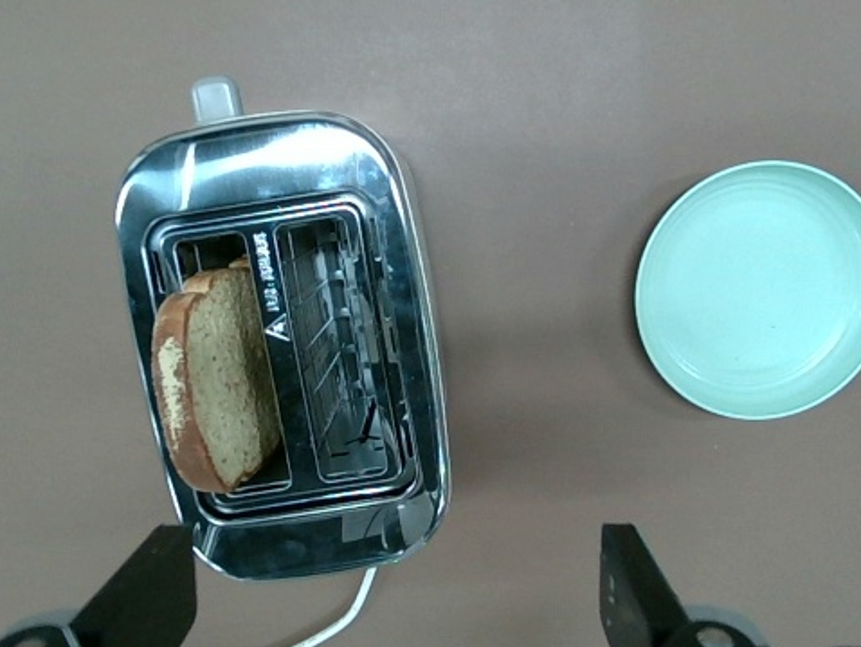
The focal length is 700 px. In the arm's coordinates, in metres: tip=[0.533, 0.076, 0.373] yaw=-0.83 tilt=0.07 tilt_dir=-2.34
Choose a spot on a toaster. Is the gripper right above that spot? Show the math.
Toaster: at (296, 191)
Where the gripper would land: (422, 334)
Error right in the image ≈ -0.061 m
Error up in the image ≈ 0.075 m
Image right, in the arm's axes = (cos(yaw), sin(yaw)) = (cos(-0.83), sin(-0.83)) = (0.675, -0.738)
Image up, in the arm's axes = (-sin(yaw), cos(yaw)) = (0.738, 0.675)
Move = error right × image right + error up × image up = -0.061 × (0.675, -0.738) + 0.075 × (0.738, 0.675) = (0.014, 0.096) m
New position = tip + move = (0.533, 0.076) + (0.014, 0.096) = (0.547, 0.172) m
Length of the move = √(0.014² + 0.096²) = 0.097 m
Lined up (within 0.02 m)? 0.097 ≥ 0.02, so no
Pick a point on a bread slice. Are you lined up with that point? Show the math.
Bread slice: at (215, 393)
Where the gripper would land: (422, 334)
Error right in the image ≈ -0.100 m
Error up in the image ≈ -0.019 m
Image right, in the arm's axes = (cos(yaw), sin(yaw)) = (cos(-0.83), sin(-0.83)) = (0.675, -0.738)
Image up, in the arm's axes = (-sin(yaw), cos(yaw)) = (0.738, 0.675)
Move = error right × image right + error up × image up = -0.100 × (0.675, -0.738) + (-0.019) × (0.738, 0.675) = (-0.082, 0.061) m
New position = tip + move = (0.533, 0.076) + (-0.082, 0.061) = (0.451, 0.137) m
Length of the move = √((-0.082)² + 0.061²) = 0.102 m
Lined up (within 0.02 m)? 0.102 ≥ 0.02, so no
